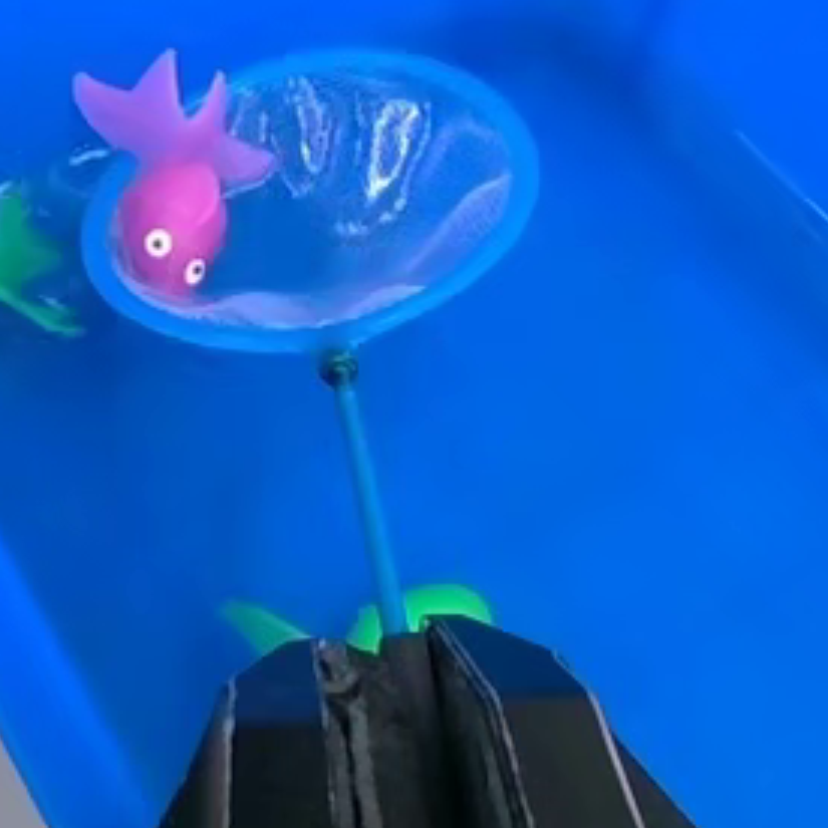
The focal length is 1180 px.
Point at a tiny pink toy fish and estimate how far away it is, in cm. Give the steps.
Location: (173, 215)
Opposite edges: (153, 62), (213, 258)
Size in the image = sqrt((213 - 153)^2 + (258 - 62)^2) = 205 px
True size ≈ 3.5 cm
Depth = focal length * true size / size in the image = 1180 * 3.5 / 205 = 20.1 cm
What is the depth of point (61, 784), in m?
0.122
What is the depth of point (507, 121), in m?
0.184
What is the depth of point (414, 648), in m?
0.088
